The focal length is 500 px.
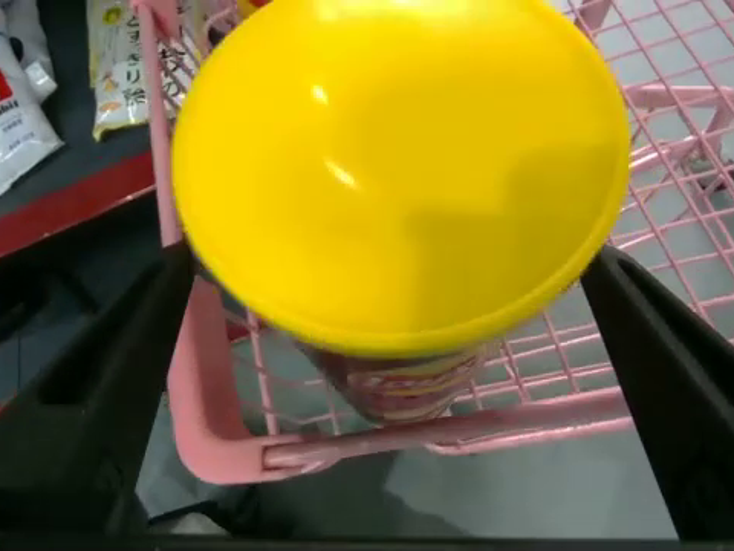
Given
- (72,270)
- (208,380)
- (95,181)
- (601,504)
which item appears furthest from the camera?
(72,270)

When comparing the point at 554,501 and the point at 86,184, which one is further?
the point at 554,501

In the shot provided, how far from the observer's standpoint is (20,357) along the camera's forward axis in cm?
94.3

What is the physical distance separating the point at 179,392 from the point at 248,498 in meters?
0.78

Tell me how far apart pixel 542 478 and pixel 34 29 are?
36.37 inches

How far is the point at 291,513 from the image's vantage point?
0.86 metres

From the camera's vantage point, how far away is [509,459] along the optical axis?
0.81 metres

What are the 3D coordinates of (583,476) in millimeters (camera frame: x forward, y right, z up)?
(784, 331, -310)

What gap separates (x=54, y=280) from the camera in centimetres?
96.8

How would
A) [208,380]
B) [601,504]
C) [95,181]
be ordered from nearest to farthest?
[208,380]
[95,181]
[601,504]

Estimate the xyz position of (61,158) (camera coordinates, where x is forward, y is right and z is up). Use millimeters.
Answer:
(516, -325, 124)

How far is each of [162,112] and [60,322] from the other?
888 mm

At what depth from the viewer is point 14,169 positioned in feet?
1.69

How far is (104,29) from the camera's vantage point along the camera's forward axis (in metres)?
0.52

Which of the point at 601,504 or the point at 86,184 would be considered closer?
the point at 86,184

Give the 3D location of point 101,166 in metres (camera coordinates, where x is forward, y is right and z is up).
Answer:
(0.503, -0.274, 0.113)

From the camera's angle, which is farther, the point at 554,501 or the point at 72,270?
the point at 72,270

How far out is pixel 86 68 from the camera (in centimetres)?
54.7

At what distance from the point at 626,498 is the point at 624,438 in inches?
3.38

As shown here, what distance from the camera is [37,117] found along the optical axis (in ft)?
1.69

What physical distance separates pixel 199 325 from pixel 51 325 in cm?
94.5

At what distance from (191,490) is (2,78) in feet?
2.30

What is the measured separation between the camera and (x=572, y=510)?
0.78 metres
